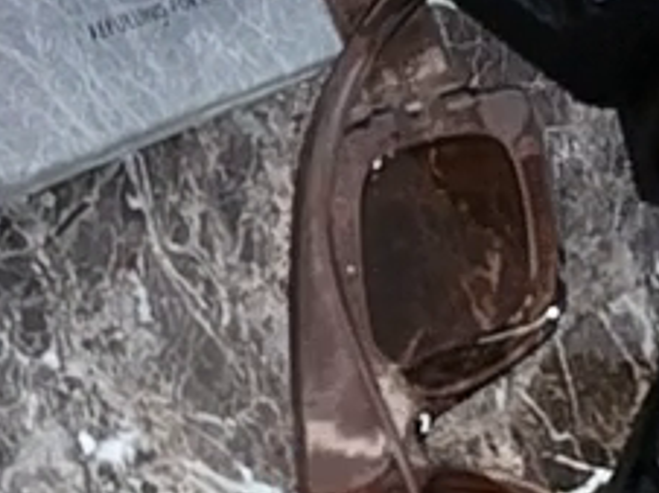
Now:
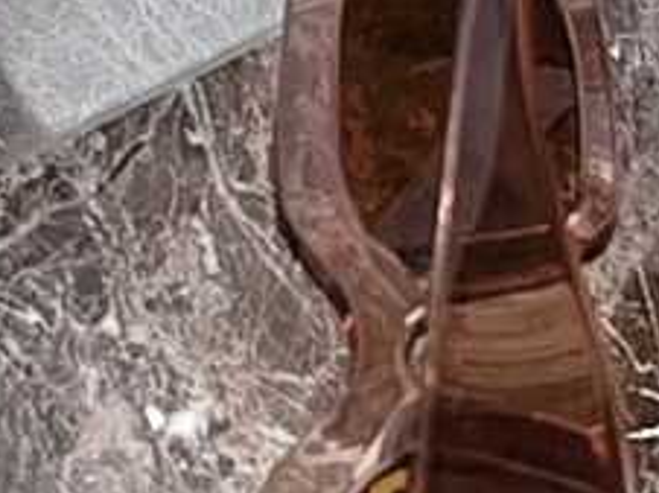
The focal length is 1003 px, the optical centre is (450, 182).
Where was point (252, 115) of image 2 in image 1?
[187, 185]
